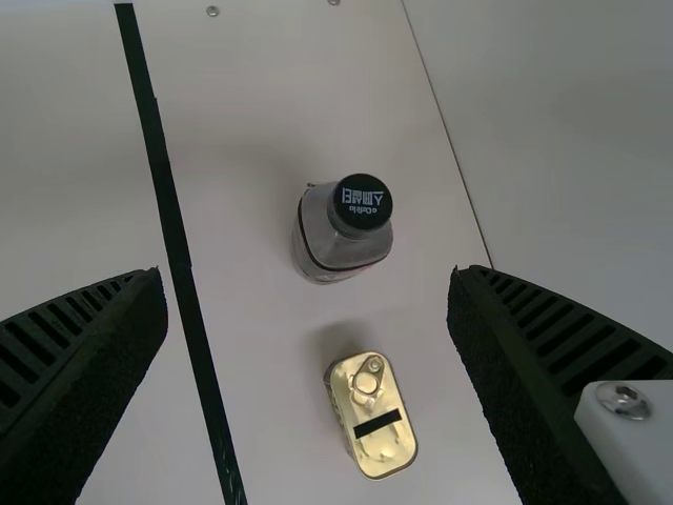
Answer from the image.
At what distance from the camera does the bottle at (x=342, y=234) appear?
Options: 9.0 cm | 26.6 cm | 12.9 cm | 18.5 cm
26.6 cm
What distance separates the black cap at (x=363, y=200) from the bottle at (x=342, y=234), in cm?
2.6 cm
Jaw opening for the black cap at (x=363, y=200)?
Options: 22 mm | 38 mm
38 mm
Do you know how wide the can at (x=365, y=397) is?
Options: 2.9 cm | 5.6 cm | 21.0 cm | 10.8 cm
5.6 cm
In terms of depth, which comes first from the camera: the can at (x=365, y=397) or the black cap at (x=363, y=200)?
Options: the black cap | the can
the black cap
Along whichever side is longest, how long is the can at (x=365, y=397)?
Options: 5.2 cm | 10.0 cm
10.0 cm
